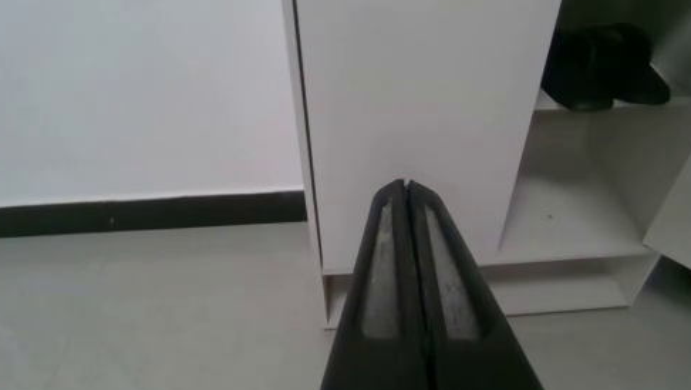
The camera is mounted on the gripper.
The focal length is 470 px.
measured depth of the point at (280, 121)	870 mm
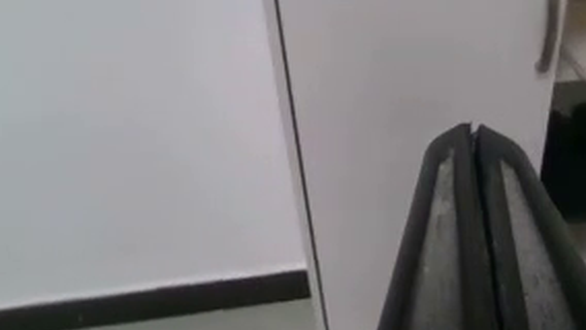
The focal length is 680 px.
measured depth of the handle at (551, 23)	594 mm
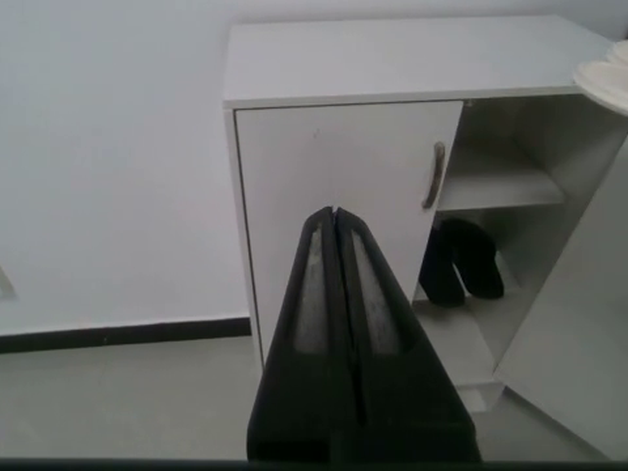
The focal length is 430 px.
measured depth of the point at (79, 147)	794 mm
